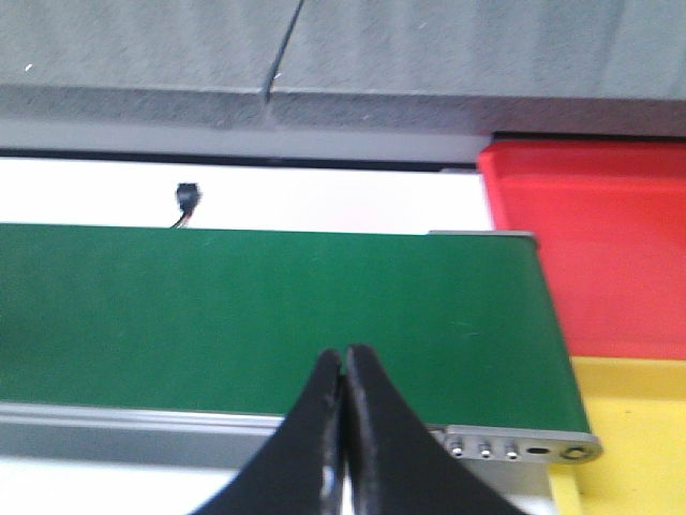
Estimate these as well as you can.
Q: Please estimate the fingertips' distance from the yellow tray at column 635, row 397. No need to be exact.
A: The straight-line distance between the gripper tips and the yellow tray is 32cm.
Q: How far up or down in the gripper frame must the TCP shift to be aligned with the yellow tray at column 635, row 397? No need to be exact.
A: For the arm to point straight at the yellow tray at column 635, row 397, its up/down shift in the end effector's frame is 15cm down.
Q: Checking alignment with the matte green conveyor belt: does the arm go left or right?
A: With the gripper as reference, the matte green conveyor belt sits to the left.
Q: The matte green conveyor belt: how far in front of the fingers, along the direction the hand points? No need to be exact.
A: The axial distance from the jaws to the matte green conveyor belt is 20cm.
